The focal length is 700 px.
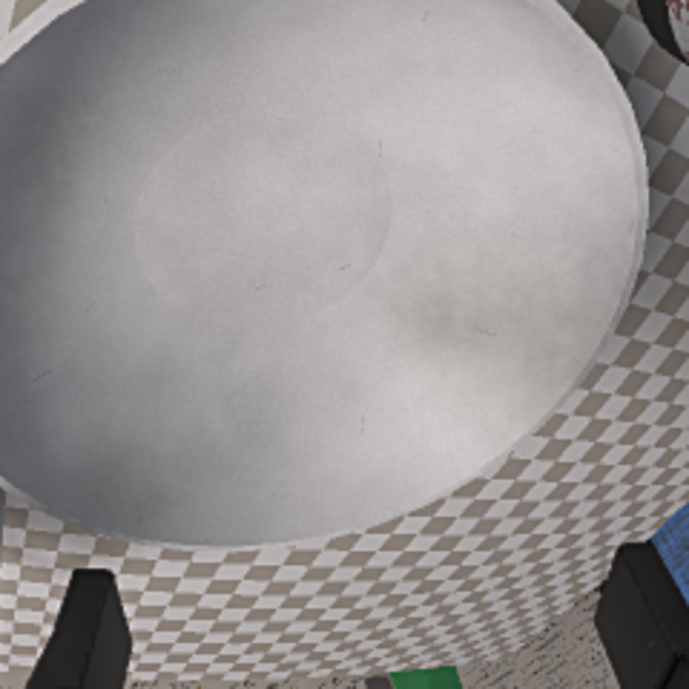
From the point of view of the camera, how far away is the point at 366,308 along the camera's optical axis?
203 mm

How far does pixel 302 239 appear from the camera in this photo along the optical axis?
0.182 metres

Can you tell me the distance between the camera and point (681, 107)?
0.187m

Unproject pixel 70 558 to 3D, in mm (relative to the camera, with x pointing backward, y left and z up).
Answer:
(-263, 111, -89)

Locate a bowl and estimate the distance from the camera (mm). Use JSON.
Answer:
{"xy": [268, 236], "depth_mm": 179}

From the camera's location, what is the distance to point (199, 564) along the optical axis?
286 millimetres

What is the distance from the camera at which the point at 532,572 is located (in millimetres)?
380

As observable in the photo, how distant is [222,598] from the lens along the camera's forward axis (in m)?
0.312

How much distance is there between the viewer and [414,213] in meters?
0.185

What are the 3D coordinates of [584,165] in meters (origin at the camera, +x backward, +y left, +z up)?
(-0.152, -0.056, 0.041)

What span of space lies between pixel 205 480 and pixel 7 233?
0.094 metres

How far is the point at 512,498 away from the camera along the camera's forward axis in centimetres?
31.2
